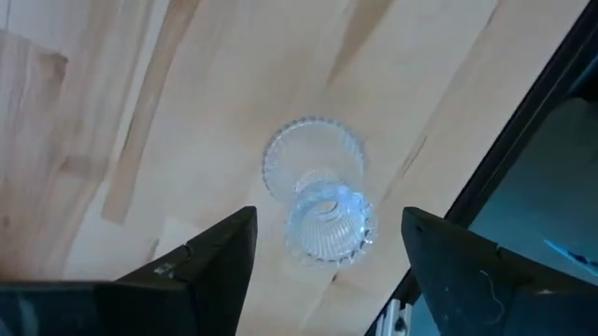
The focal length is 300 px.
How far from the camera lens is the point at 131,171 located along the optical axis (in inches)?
8.11

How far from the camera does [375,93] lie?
215 mm

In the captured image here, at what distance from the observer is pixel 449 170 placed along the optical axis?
24.0 centimetres

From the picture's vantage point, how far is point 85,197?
0.676ft

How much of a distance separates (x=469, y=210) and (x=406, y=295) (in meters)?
0.090

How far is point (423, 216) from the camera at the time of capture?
0.094 metres

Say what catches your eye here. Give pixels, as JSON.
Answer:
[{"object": "glass holder", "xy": [318, 202]}]

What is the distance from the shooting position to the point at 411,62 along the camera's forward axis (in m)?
0.212

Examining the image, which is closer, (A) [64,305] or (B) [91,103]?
(A) [64,305]

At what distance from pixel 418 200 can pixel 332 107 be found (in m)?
0.104

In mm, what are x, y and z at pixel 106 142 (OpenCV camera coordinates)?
(-128, -19, 198)

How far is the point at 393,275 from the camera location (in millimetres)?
262

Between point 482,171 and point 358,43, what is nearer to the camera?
point 358,43

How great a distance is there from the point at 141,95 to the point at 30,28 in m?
0.068

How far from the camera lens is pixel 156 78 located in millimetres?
192

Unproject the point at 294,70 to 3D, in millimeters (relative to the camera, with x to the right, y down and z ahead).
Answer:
(-4, -67, 203)

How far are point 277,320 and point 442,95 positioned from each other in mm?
226

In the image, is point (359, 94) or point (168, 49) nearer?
point (168, 49)
